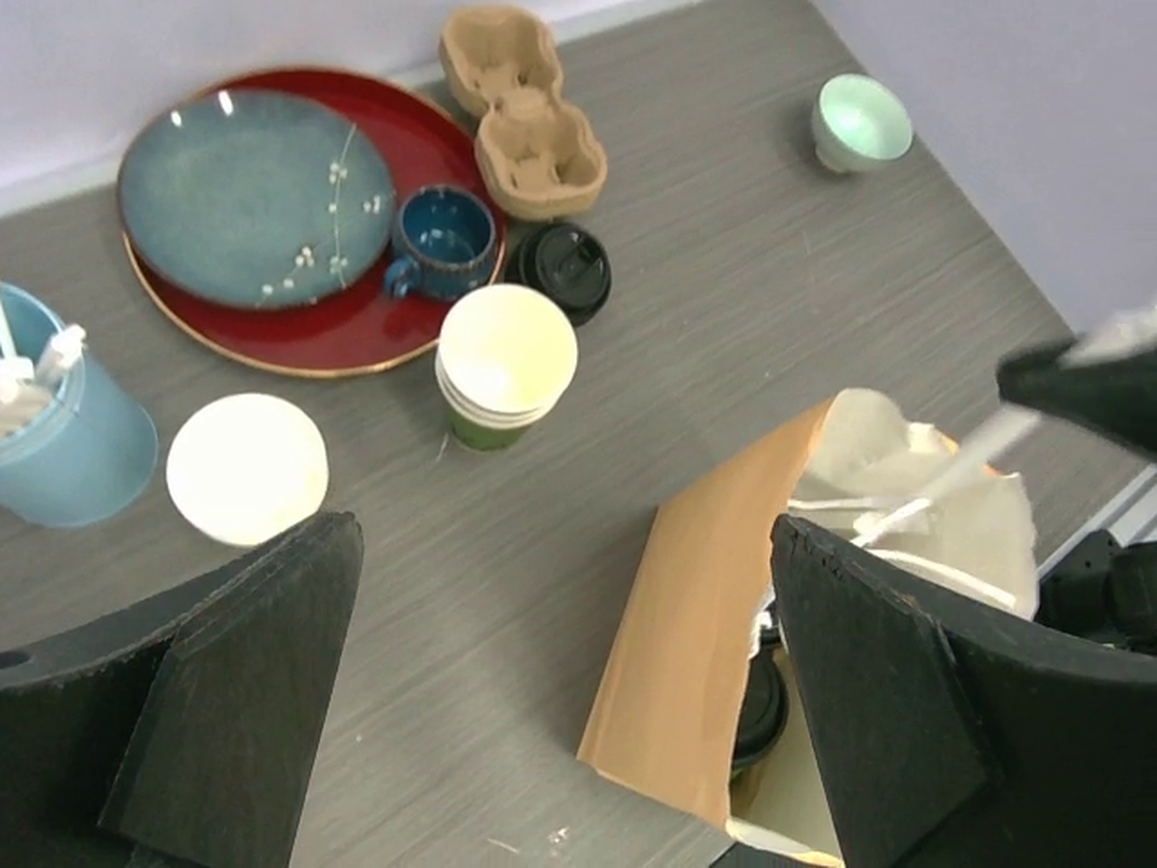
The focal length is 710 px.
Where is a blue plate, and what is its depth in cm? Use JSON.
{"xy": [255, 194], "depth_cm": 58.8}
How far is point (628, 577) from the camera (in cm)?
57.3
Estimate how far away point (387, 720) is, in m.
0.498
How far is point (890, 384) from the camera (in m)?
0.701
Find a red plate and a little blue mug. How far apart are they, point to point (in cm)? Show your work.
Red plate: pixel (355, 333), depth ≈ 57.6 cm
Little blue mug: pixel (443, 239), depth ≈ 60.5 cm
Gap in the image plane ≈ 10.7 cm
Depth gap = 60.5 − 57.6 = 2.9 cm
Straight-line distance = √(gap in the image plane² + depth gap²) = √(10.7² + 2.9²) = 11.1 cm
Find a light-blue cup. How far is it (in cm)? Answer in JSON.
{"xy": [82, 460], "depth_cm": 42.0}
